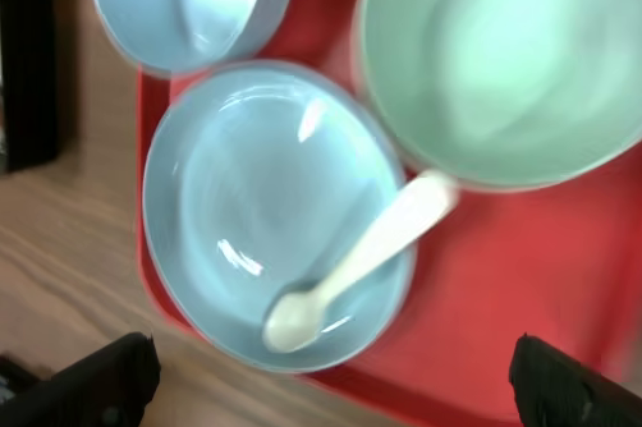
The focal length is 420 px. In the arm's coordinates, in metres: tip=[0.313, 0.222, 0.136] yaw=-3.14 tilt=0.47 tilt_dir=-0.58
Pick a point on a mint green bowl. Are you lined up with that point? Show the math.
Mint green bowl: at (530, 69)
Spot straight below the gripper: (425, 235)
Offset right in the picture ≈ 0.040 m
Offset up in the picture ≈ 0.078 m
Picture right, in the arm's axes = (cos(yaw), sin(yaw)) = (cos(-3.14), sin(-3.14)) = (-1.000, -0.002)
Picture up, in the arm's axes = (-sin(yaw), cos(yaw)) = (0.002, -1.000)
Move = offset right × picture right + offset up × picture up = 0.040 × (-1.000, -0.002) + 0.078 × (0.002, -1.000) = (-0.040, -0.078) m
Target = tip + move = (0.313, 0.222) + (-0.040, -0.078) = (0.273, 0.144) m
Length of the move = √((-0.040)² + (-0.078)²) = 0.088 m
Lined up (within 0.02 m)? 0.088 ≥ 0.02, so no
